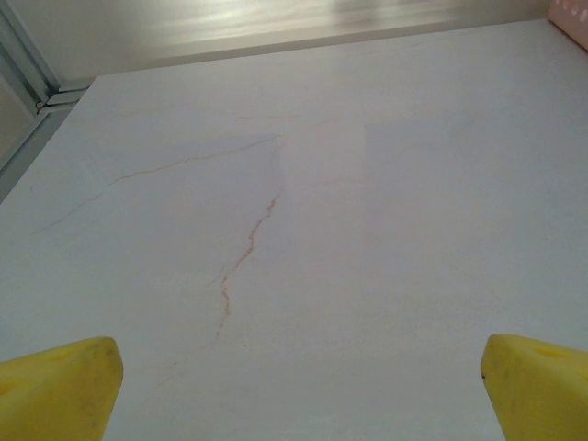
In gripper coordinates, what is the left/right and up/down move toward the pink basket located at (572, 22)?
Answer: In the gripper's frame, pointing the fingers straight at the pink basket located at (572, 22) calls for a shift of 23.6 centimeters right and 9.2 centimeters up.
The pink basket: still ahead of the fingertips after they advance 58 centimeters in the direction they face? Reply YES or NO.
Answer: NO
